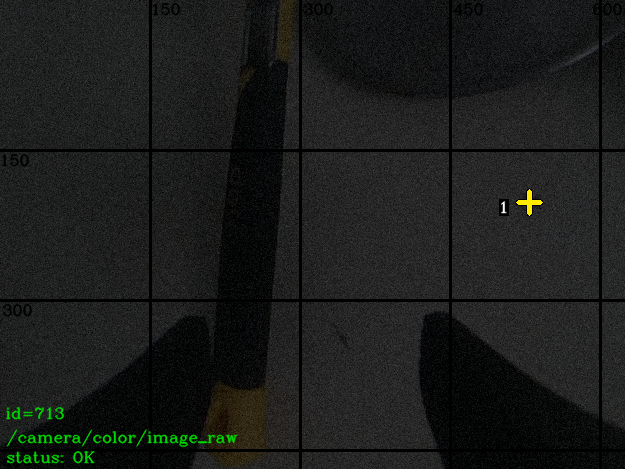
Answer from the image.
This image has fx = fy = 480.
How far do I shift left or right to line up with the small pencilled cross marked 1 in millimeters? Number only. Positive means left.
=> -95
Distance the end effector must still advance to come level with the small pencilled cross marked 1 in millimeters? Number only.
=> 99
